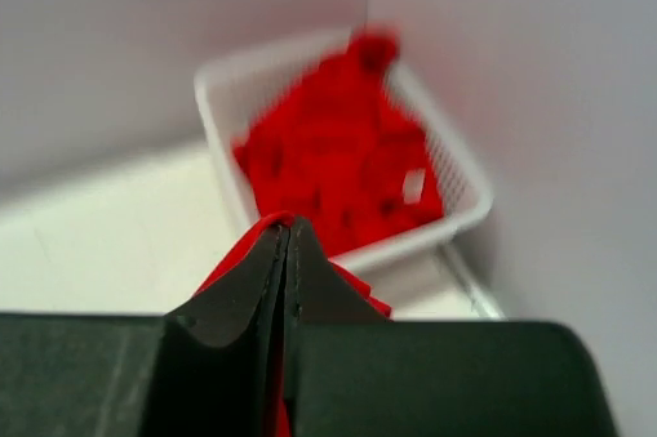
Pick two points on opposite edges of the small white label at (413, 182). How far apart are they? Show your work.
Real size ≈ 3.9 cm
Endpoints: (413, 170), (413, 203)
Size in the image = 203 - 170 = 33 px
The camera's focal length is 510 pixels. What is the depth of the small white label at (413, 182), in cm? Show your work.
Depth = focal length × real size / size in the image = 510 × 3.9 / 33 = 60.3 cm
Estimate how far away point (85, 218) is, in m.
0.649
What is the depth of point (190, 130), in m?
0.745
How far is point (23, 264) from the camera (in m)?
0.610
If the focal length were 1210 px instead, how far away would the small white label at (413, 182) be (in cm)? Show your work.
Depth = focal length × real size / size in the image = 1210 × 3.9 / 33 = 143.0 cm
